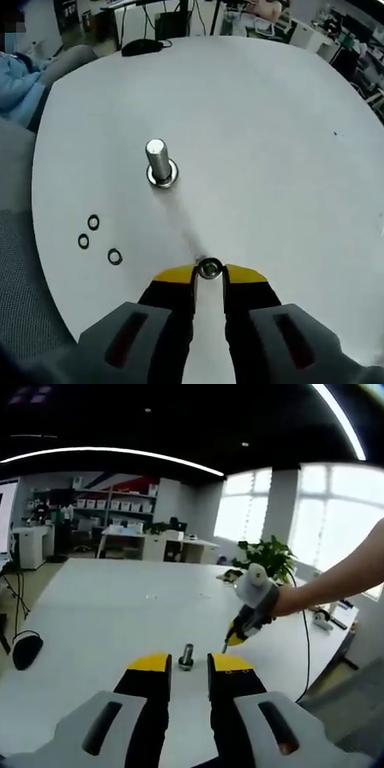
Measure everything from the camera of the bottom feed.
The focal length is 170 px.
Can you tell how far the potted plant @ (269, 556) is from the camera (meters)? Leave out the unit.

0.986

I'm wondering how far the potted plant @ (269, 556) is from the spot at (185, 662). (Unit: meters) Leave out the unit.

0.874

I need to know which is nearer the camera, the spot at (185, 662) or the spot at (311, 554).

spot at (185, 662)

Is the spot at (117, 591) set back farther from the camera than the spot at (264, 515)?

nope

The spot at (272, 682) is how far from the camera (meters)? Leave out the unit.

0.328

